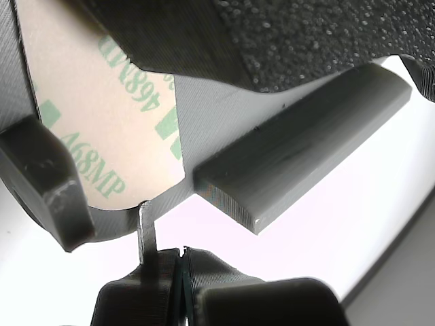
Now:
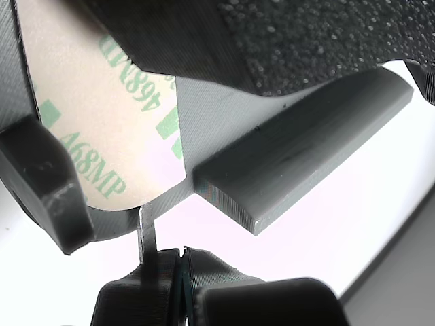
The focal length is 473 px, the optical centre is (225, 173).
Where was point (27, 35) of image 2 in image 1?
[27, 36]
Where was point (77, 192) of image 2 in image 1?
[78, 189]
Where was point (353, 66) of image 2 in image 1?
[348, 62]
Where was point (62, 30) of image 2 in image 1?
[62, 31]
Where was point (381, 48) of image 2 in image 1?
[376, 43]
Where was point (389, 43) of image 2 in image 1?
[383, 37]
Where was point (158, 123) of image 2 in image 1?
[157, 123]
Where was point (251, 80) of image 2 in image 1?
[247, 76]
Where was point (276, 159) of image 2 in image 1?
[275, 159]
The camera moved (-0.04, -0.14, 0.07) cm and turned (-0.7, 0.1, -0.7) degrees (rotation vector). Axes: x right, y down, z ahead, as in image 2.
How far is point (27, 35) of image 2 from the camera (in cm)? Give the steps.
Match in image 1: (27, 36)
Lens distortion: too large to triangulate
Depth by eye ≈ 6.5 cm
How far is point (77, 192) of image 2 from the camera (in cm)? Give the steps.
Match in image 1: (78, 189)
Lens distortion: too large to triangulate
Depth by eye ≈ 6.3 cm
